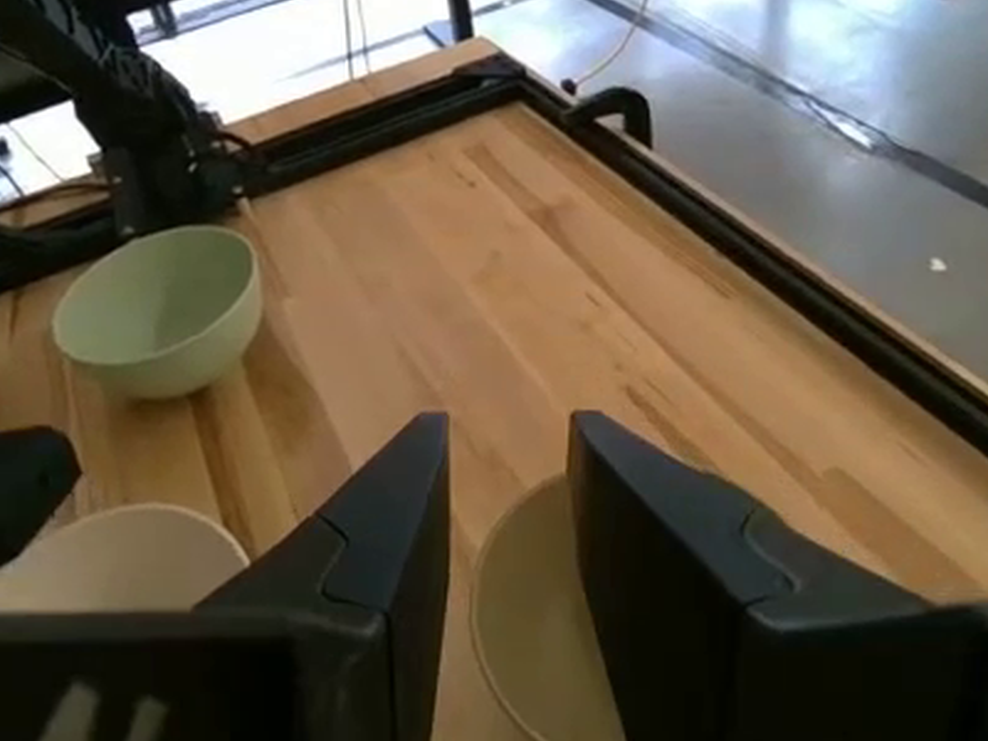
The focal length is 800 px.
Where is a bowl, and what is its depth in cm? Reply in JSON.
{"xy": [161, 307], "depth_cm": 63.6}
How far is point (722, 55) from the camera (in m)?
2.742
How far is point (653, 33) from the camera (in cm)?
295.9
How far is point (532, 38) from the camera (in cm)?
309.6
